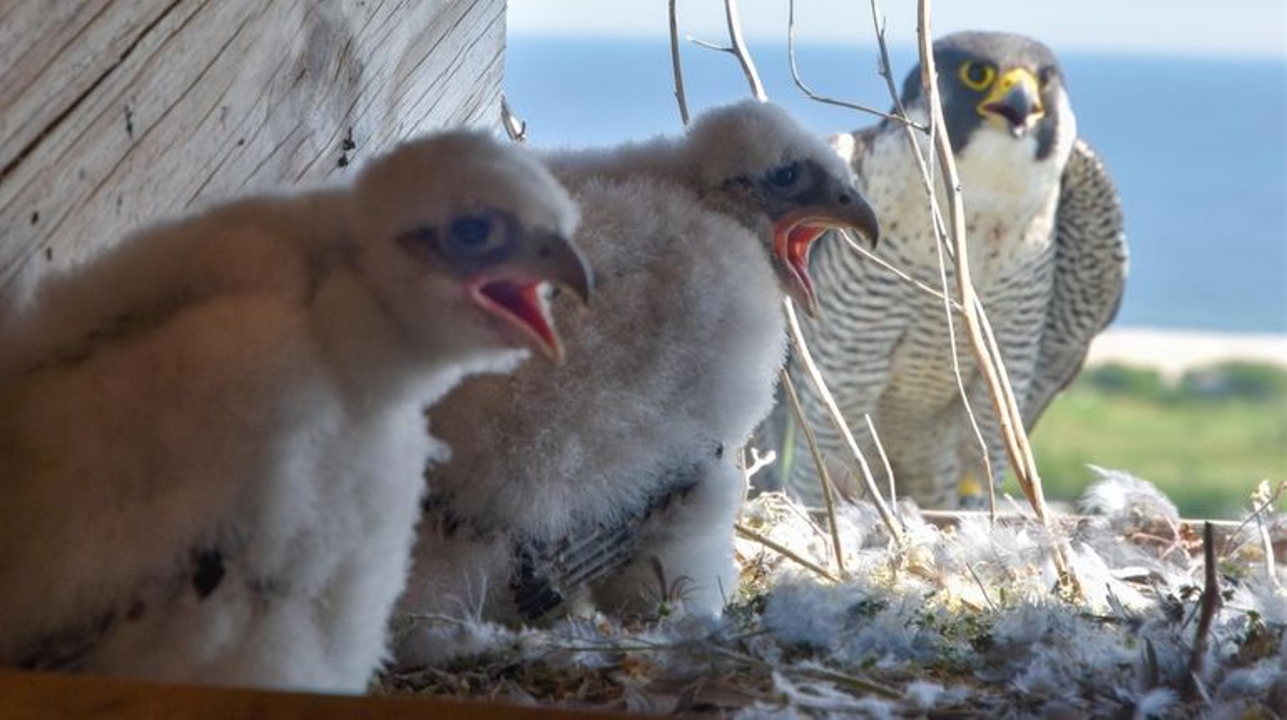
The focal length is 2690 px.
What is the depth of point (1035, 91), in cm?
214.3
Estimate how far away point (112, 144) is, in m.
1.142
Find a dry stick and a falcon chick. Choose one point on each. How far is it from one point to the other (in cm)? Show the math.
Dry stick: pixel (839, 421), depth: about 144.1 cm
Falcon chick: pixel (630, 388), depth: about 123.0 cm
Gap in the image plane: about 11.3 cm
Depth gap = 144.1 - 123.0 = 21.1 cm
Distance = sqrt(gap in the image plane^2 + depth gap^2) = sqrt(11.3^2 + 21.1^2) = 23.9 cm
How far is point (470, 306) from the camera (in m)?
1.067
